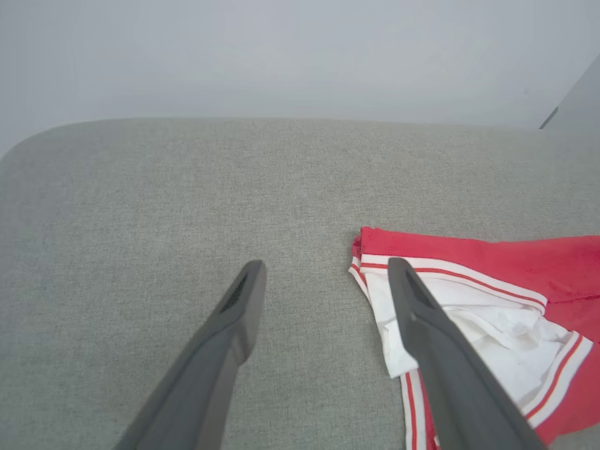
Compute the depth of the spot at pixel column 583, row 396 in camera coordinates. around 20.6 cm
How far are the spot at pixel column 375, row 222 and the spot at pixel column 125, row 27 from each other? around 46.0 cm
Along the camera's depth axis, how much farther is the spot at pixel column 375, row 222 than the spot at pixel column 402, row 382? around 7.6 cm
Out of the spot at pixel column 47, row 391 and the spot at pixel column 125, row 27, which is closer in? the spot at pixel column 47, row 391
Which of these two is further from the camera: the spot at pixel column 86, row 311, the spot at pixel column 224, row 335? the spot at pixel column 86, row 311
